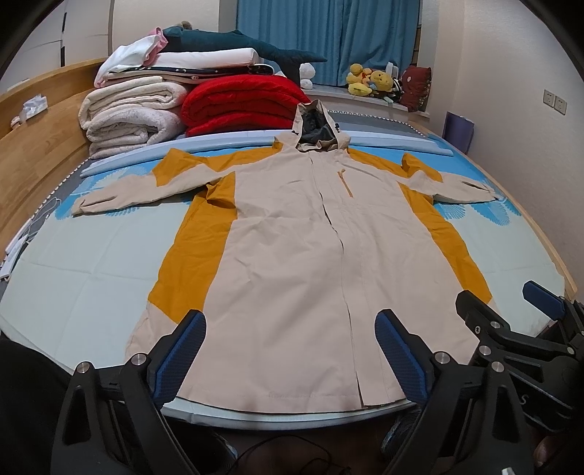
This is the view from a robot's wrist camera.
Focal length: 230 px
1. Where in the image do you see the red quilt, and how far from the camera (in mm)?
x=241, y=106, 781 millimeters
